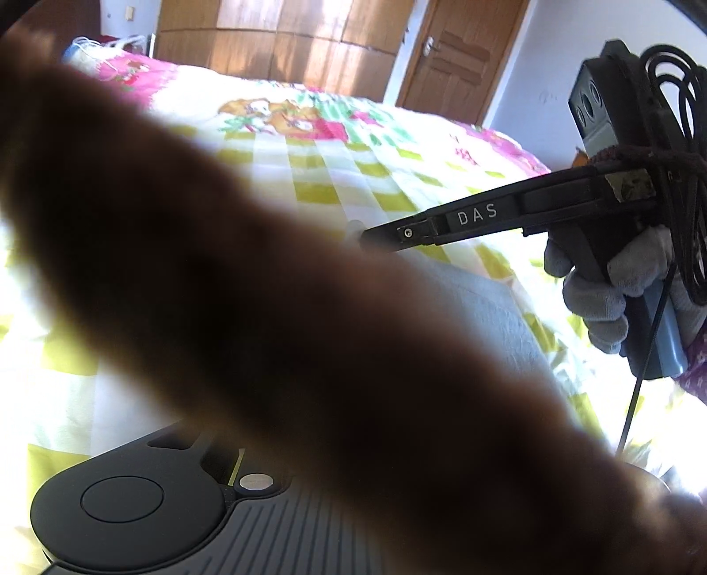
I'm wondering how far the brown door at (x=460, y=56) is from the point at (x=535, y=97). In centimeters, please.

About 77.1 centimeters

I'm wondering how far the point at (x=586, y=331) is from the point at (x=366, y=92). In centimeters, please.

About 229.0 centimeters

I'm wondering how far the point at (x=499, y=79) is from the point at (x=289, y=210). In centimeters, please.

About 333.4 centimeters

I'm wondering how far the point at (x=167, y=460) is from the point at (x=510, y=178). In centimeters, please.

About 84.3 centimeters

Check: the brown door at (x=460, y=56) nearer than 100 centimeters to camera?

Nope

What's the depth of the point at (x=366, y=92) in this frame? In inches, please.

About 79.3 inches

